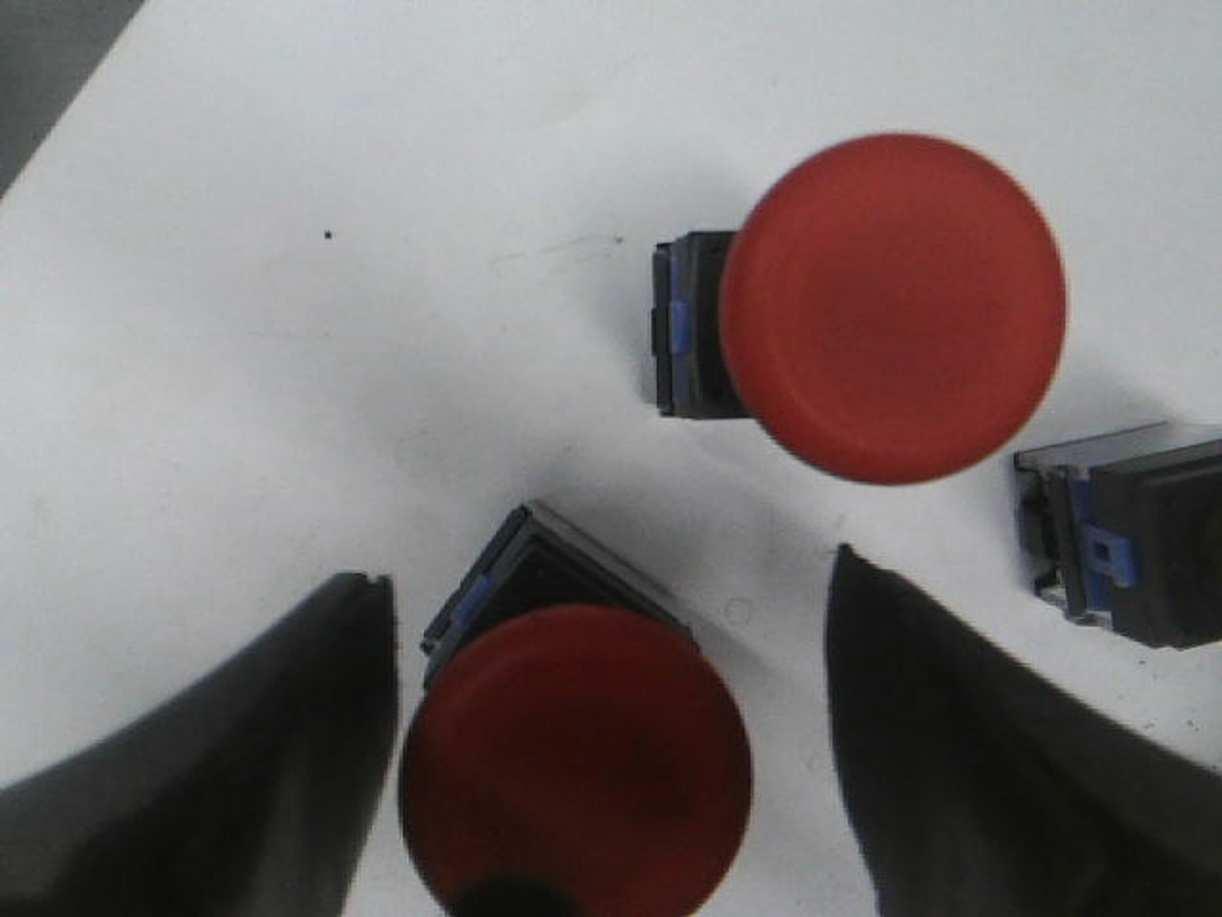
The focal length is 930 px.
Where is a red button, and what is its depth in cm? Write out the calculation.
Location: (575, 755)
Opposite edges: (403, 760), (751, 760)
Apparent size = 751 - 403 = 348 px
True size ~ 3.8 cm
Depth = focal length * true size / apparent size = 930 * 3.8 / 348 = 10.2 cm
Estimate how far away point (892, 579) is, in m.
0.114
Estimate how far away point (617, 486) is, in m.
0.176
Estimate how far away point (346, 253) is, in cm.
16.9
